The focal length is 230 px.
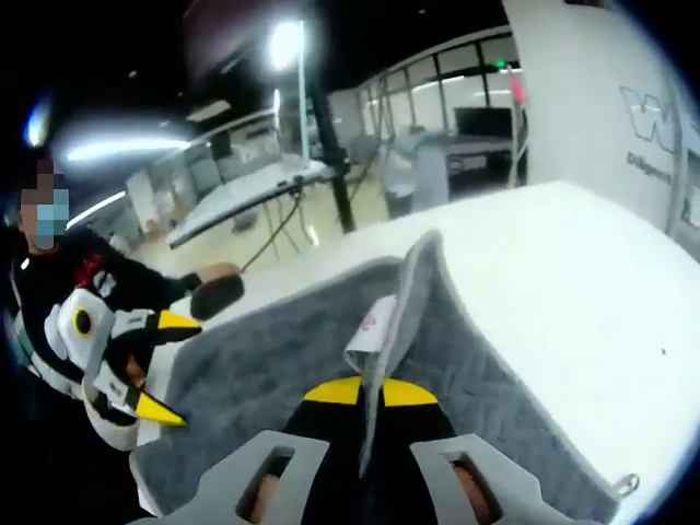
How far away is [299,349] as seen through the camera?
20.7cm

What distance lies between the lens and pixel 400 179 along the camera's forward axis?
2166 millimetres

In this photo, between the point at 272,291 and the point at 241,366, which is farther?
the point at 272,291

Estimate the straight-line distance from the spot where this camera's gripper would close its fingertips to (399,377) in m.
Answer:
0.050

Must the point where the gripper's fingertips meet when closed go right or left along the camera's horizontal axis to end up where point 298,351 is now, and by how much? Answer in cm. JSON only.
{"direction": "left", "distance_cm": 7.5}

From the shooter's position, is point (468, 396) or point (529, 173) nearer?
point (468, 396)

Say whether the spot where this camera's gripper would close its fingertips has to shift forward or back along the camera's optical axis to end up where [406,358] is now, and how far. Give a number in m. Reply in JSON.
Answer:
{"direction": "forward", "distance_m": 0.052}

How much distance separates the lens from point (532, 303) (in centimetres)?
20.0

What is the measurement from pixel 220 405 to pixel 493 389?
0.768 ft

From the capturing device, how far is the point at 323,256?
1.159 feet

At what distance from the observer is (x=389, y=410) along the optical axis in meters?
0.072

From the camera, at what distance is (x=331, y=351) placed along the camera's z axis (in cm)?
19.9

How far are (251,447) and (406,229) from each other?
376 mm

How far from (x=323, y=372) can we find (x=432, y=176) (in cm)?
202.3

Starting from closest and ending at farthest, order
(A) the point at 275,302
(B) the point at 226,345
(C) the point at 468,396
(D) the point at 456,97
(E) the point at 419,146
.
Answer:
1. (C) the point at 468,396
2. (B) the point at 226,345
3. (A) the point at 275,302
4. (E) the point at 419,146
5. (D) the point at 456,97

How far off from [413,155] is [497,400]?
2148 mm

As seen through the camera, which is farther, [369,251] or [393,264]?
[369,251]

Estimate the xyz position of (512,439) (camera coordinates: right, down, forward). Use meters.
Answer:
(0.099, 0.113, 0.101)

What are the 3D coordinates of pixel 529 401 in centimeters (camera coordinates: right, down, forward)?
(12.1, 9.6, 11.9)

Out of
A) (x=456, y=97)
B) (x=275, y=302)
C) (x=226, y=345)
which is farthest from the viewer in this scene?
(x=456, y=97)

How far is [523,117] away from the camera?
4.989 feet

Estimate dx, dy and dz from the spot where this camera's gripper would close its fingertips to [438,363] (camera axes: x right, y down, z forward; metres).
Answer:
(0.047, 0.018, 0.041)

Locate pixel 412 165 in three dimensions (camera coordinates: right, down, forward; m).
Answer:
(0.443, -0.990, 1.972)

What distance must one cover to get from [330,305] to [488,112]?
3075 mm

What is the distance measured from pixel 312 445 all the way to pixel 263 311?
9.48 inches

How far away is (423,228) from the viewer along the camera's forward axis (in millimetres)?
377

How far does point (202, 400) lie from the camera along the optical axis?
6.37 inches
